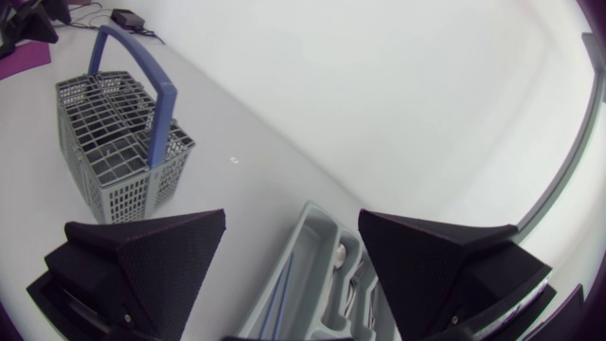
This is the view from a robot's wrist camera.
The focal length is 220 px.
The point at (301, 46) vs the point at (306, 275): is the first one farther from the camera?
yes
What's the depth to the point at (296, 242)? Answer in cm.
40.5
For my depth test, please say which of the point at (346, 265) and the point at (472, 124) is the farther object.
point at (472, 124)
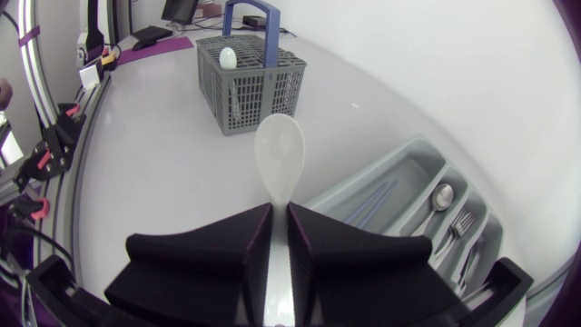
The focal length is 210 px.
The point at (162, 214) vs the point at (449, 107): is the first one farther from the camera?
no
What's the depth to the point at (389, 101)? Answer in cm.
56.8
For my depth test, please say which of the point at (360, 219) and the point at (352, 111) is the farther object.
point at (352, 111)
